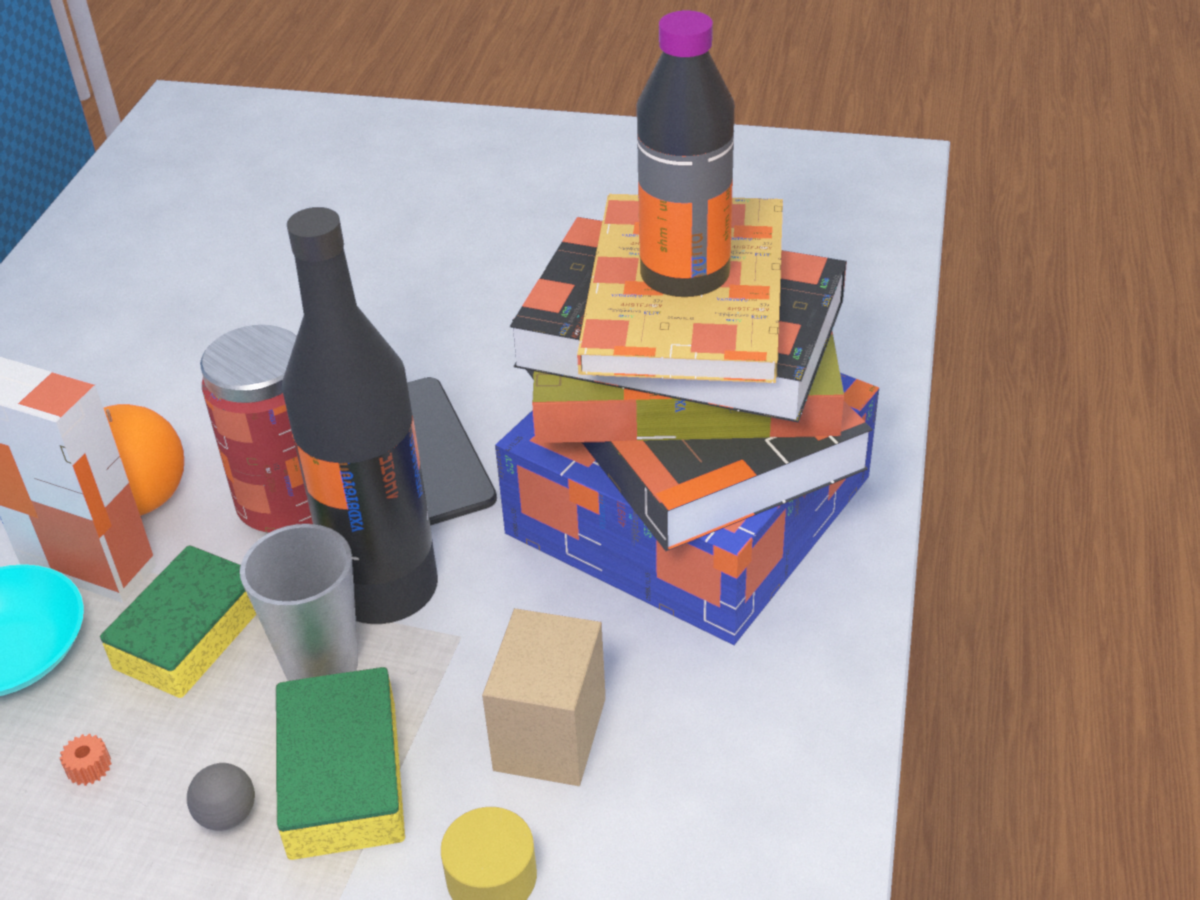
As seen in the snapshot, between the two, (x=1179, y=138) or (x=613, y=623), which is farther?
(x=1179, y=138)

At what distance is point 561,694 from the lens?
0.880 metres

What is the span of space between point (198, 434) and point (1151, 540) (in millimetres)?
1241

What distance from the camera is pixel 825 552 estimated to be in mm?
1061

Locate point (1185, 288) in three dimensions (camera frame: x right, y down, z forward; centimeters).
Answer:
(88.2, -24.3, 227.3)

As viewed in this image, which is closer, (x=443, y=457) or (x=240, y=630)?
(x=240, y=630)

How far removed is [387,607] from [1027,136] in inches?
75.99

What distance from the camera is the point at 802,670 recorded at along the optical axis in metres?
0.984

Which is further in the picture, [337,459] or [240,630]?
[240,630]

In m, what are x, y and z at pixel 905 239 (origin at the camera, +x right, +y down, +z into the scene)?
(0.271, -0.187, 1.337)

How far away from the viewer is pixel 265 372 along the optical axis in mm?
1008

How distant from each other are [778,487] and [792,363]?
90 millimetres

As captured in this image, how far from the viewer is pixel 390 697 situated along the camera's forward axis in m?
0.938

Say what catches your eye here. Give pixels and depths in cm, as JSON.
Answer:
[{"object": "book", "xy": [685, 326], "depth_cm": 91.9}, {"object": "box", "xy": [67, 484], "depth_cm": 97.6}]

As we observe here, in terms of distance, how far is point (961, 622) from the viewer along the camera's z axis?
71.09 inches

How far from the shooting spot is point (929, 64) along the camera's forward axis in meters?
2.803

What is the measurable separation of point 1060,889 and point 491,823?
0.888m

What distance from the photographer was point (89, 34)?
236.3cm
